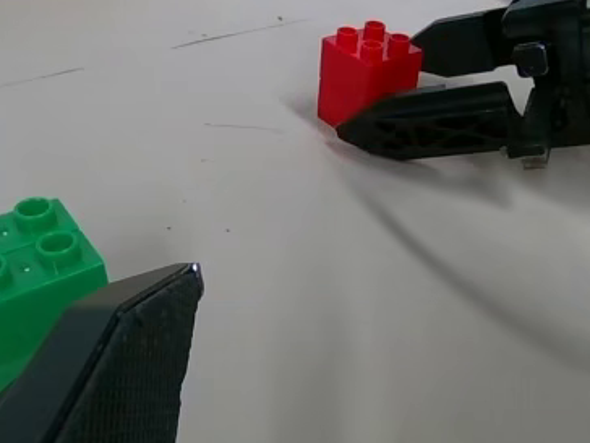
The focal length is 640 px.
If the photo is rotated 90 degrees clockwise, which ends up farther left: the red cube near (x=367, y=62) or the green cube near (x=18, y=265)?
the green cube

If some code reports x(the green cube near (x=18, y=265)) < x(the red cube near (x=367, y=62)) for this photo, which way across the image, left or right, does its x-axis run?
right

From the camera's view, does putting your hand on the left side of the green cube near (x=18, y=265) and pushing move the green cube near (x=18, y=265) toward the red cube near (x=367, y=62)?
yes

